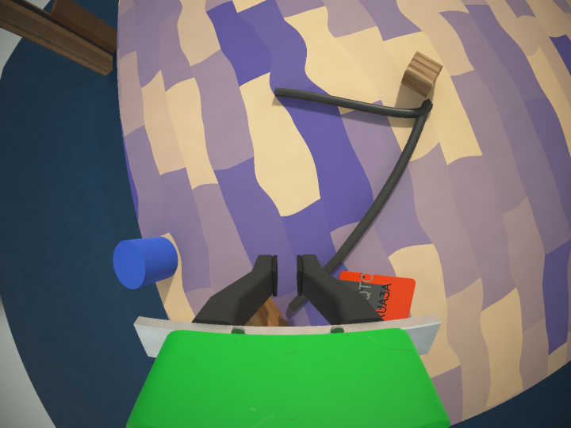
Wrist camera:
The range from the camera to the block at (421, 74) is 14.2 cm.
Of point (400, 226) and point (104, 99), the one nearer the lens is point (400, 226).
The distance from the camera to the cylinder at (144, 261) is 16.8 cm.
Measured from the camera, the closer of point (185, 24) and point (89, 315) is point (185, 24).
